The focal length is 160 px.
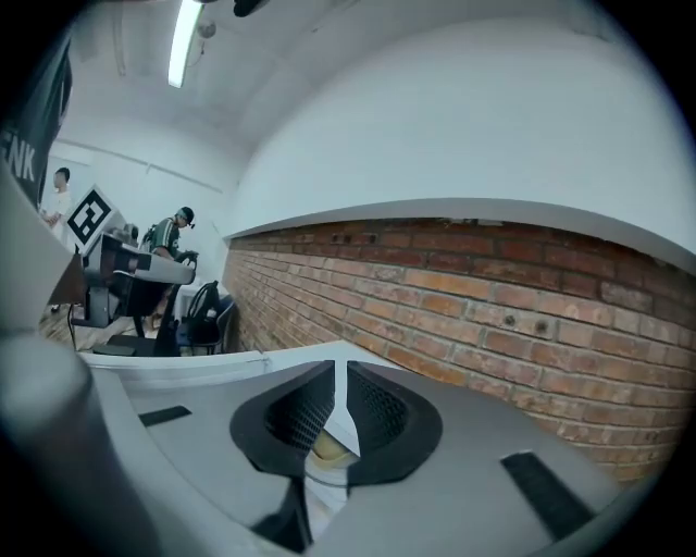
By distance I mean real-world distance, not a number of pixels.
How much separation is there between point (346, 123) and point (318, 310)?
898mm

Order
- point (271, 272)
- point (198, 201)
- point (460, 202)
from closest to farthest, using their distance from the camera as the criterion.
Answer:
point (460, 202), point (271, 272), point (198, 201)

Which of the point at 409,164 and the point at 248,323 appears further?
the point at 248,323

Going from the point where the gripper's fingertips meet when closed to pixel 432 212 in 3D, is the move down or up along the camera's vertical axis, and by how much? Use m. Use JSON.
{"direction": "up", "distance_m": 0.225}

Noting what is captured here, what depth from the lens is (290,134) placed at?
114.2 centimetres

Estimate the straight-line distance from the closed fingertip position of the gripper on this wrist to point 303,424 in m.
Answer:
0.048

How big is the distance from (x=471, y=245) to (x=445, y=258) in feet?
0.266

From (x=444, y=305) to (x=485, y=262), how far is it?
15.8cm

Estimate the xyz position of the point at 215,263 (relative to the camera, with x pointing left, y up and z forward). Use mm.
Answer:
(1997, 205, 2159)

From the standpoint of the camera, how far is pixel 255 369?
0.278 meters

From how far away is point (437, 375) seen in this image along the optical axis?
0.370m

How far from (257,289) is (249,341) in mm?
413

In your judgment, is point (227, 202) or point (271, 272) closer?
point (271, 272)

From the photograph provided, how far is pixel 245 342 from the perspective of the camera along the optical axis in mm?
1204

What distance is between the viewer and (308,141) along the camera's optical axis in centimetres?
83.7

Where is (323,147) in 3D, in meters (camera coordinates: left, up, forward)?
(0.108, 0.649, 0.696)

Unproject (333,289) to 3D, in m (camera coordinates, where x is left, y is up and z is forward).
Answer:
(0.049, -0.053, 0.672)

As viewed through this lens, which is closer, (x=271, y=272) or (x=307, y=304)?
(x=307, y=304)

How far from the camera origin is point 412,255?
0.485m

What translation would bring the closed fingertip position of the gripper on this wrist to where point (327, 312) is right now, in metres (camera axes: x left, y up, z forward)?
(0.065, -0.094, 0.561)

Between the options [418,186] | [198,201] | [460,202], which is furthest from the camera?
[198,201]

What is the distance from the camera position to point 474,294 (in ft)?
1.175

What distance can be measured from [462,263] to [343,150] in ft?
2.026

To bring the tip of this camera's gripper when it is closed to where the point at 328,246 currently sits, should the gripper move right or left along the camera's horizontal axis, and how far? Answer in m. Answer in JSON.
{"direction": "left", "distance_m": 0.067}

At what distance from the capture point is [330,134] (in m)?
0.691

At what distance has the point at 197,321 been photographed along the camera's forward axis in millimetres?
1055

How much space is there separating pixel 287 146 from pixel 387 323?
1466 mm
